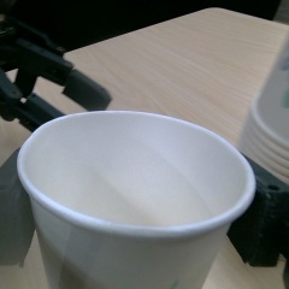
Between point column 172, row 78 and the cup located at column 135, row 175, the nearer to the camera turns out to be the cup located at column 135, row 175.
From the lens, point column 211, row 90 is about thirty-seven centimetres away.
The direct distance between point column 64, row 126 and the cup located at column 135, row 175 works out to three centimetres.
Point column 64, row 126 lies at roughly nine centimetres from the camera.
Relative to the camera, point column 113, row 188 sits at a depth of ten centimetres.
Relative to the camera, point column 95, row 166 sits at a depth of ten centimetres.
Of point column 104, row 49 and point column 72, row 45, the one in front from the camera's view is point column 104, row 49.
